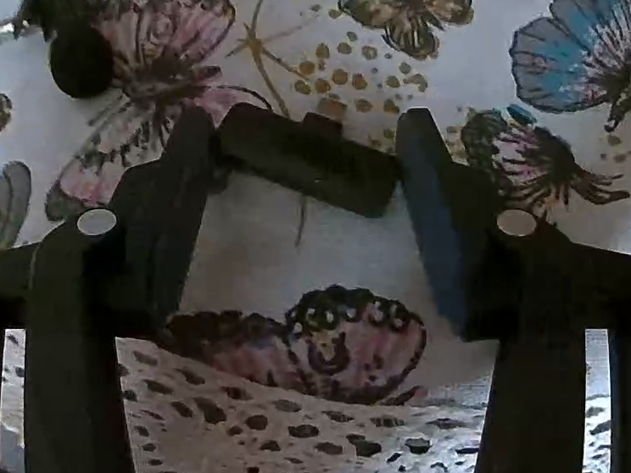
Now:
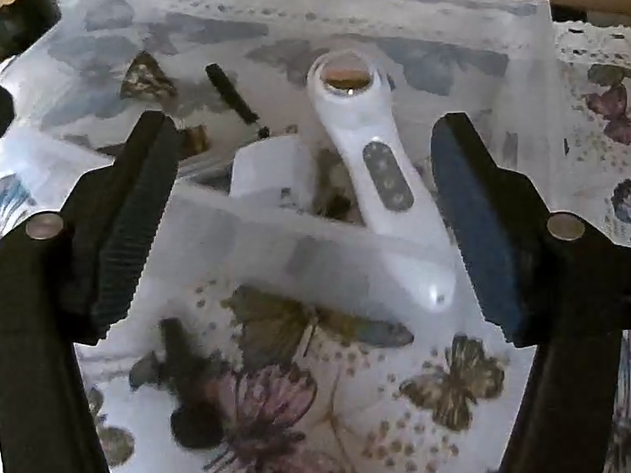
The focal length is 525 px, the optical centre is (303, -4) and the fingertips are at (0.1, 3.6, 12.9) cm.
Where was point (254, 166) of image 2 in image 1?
out of view
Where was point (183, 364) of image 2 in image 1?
[74, 2]
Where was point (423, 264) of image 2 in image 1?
out of view
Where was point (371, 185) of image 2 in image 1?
out of view
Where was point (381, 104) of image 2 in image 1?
out of view
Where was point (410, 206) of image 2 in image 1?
out of view
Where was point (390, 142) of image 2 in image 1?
out of view
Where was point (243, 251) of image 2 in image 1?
out of view
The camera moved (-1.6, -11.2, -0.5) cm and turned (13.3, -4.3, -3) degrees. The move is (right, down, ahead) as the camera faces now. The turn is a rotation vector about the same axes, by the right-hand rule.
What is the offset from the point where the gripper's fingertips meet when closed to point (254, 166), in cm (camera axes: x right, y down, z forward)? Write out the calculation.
Same point in image 1: out of view, so can't triangulate
Depth ≈ 22.8 cm
Right of the camera ≈ -2.2 cm
Down from the camera ≈ 7.7 cm
Offset = (right, down, depth) - fingertips = (-2.2, 7.7, 22.8) - (0.1, 3.6, 12.9) = (-2.3, 4.1, 9.9) cm
Would the fingertips close on that exact spot? no
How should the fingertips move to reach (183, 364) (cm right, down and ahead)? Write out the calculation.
Same point in image 1: (74, 2)
Lens distortion: too large to triangulate
Depth ≈ 17.2 cm
Right of the camera ≈ -4.9 cm
Down from the camera ≈ 15.1 cm
Offset = (right, down, depth) - fingertips = (-4.9, 15.1, 17.2) - (0.1, 3.6, 12.9) = (-5.0, 11.5, 4.3) cm
Would the fingertips close on that exact spot? no
